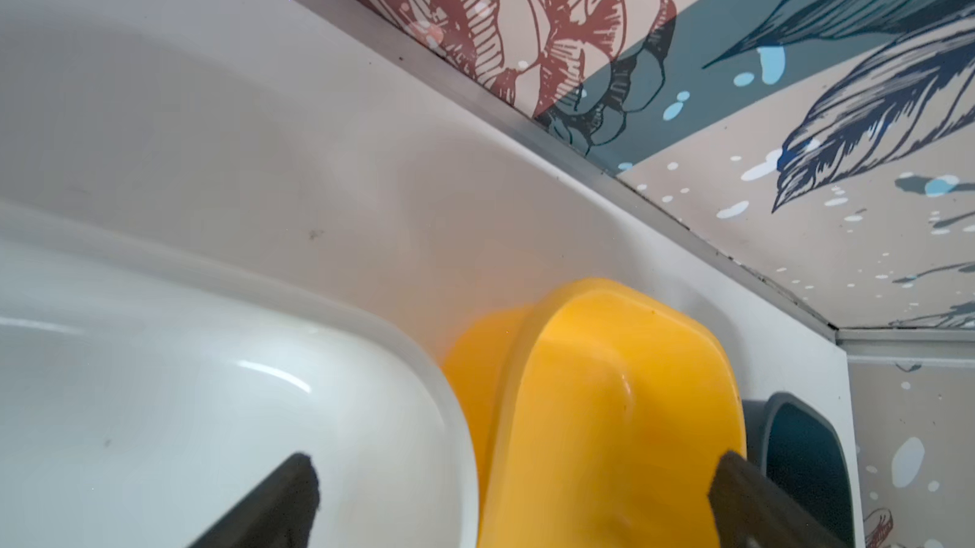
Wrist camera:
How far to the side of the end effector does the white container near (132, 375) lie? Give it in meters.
Estimate: 0.103 meters left.
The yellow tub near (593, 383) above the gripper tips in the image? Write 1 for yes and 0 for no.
1.
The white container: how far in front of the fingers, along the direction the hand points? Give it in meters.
Estimated 0.025 meters.
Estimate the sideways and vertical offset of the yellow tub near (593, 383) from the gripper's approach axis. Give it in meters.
It's 0.048 meters right and 0.086 meters down.
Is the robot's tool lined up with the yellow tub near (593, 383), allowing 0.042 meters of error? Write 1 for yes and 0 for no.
0
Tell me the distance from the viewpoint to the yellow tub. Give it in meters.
The yellow tub sits about 0.232 meters away.
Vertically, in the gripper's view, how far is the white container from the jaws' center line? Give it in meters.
You need 0.005 meters up.
